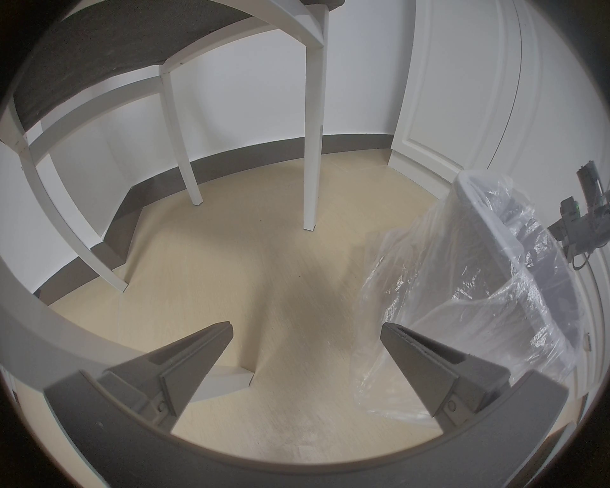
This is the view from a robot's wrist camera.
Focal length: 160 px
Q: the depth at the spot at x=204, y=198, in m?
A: It's 0.484 m away.
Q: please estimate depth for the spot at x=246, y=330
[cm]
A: It's roughly 24.7 cm from the lens.
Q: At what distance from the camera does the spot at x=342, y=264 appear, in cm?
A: Depth: 33.9 cm.
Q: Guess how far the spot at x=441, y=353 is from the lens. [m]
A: It's roughly 0.047 m from the lens.
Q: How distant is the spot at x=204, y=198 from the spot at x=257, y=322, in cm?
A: My estimate is 44.5 cm.
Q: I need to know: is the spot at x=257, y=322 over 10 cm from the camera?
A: Yes
